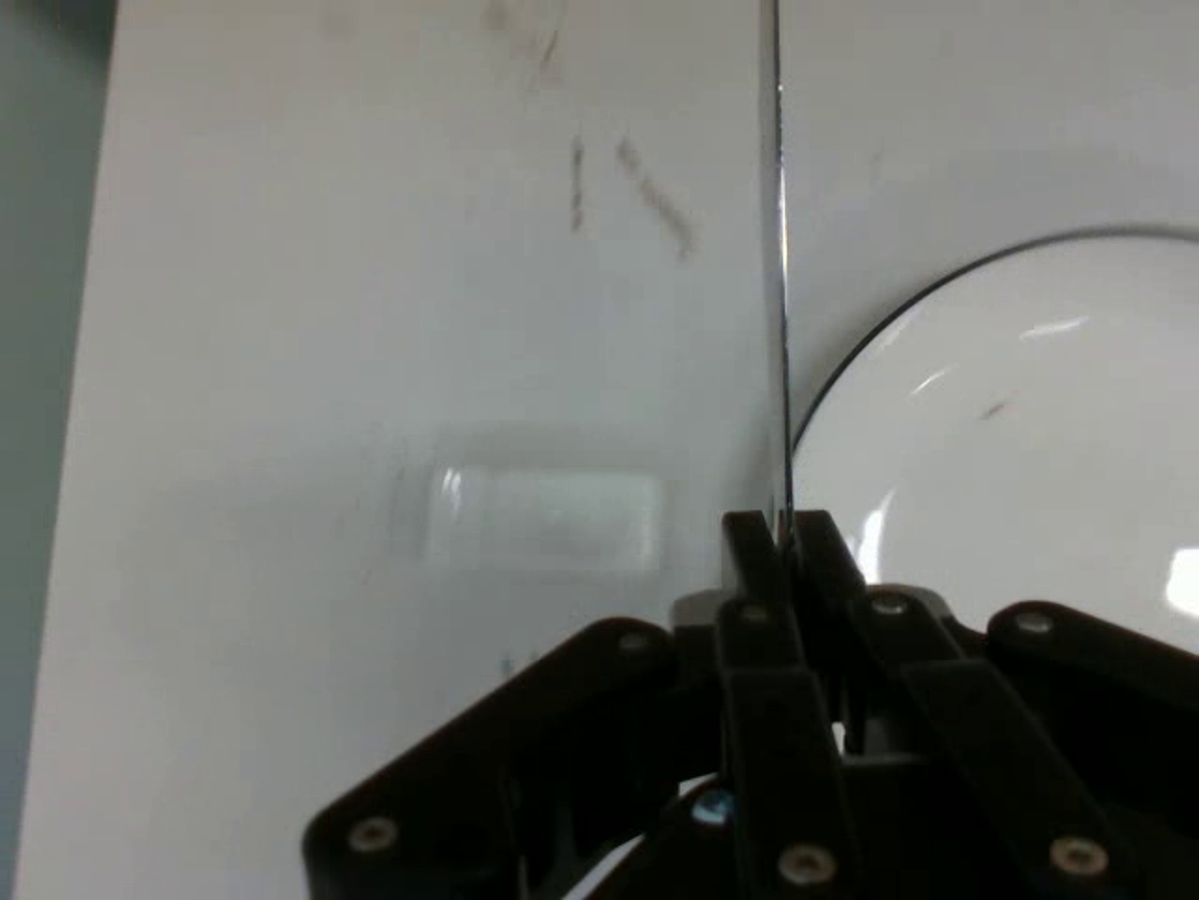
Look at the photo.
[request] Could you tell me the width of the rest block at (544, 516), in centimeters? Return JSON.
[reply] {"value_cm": 3.2}
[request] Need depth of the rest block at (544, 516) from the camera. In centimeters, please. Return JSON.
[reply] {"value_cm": 36.4}
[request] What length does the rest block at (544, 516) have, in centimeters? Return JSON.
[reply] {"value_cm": 7.8}
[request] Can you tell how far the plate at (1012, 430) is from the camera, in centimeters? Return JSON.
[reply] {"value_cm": 33.0}
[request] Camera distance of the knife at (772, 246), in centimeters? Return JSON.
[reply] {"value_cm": 35.8}
